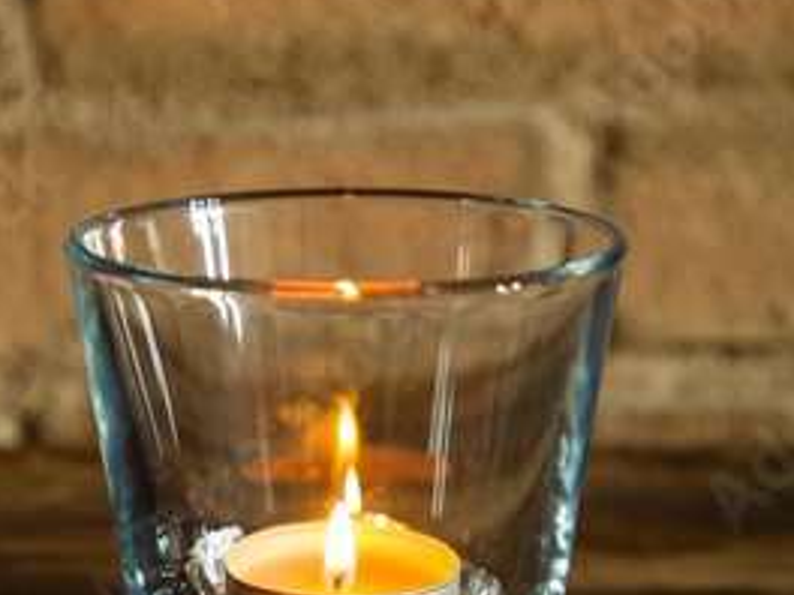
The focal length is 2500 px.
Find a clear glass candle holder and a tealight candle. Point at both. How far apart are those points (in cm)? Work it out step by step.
Clear glass candle holder: pixel (344, 461), depth ≈ 42.7 cm
Tealight candle: pixel (341, 575), depth ≈ 41.9 cm
Difference in the image plane ≈ 1.9 cm
Depth difference = 42.7 − 41.9 = 0.8 cm
Distance = √(difference in the image plane² + depth difference²) = √(1.9² + 0.8²) = 2.1 cm
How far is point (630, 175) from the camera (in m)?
0.609
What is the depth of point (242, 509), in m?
0.425
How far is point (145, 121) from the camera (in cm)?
60.3
